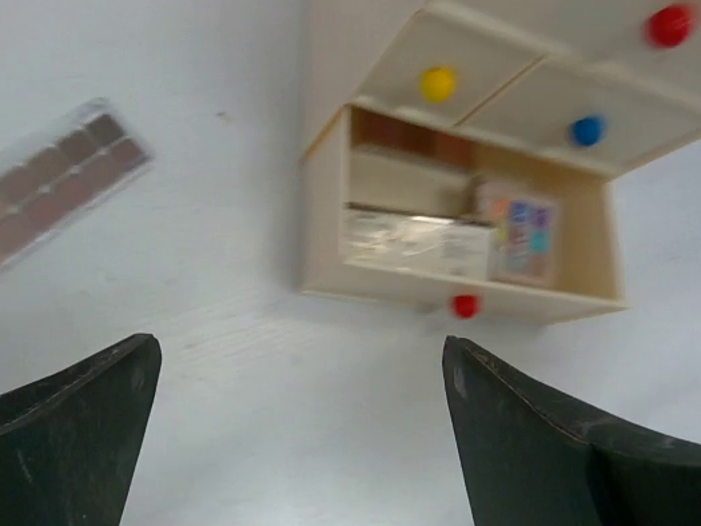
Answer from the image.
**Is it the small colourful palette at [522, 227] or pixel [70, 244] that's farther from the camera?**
The small colourful palette at [522, 227] sits farther back.

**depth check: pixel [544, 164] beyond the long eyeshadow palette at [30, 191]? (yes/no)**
yes

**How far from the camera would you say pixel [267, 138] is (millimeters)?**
Estimated at 368 millimeters.

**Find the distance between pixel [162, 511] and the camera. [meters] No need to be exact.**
Estimated at 0.28 meters.

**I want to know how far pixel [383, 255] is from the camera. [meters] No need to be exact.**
Roughly 0.37 meters.

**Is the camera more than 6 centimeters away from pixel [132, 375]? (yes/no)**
yes

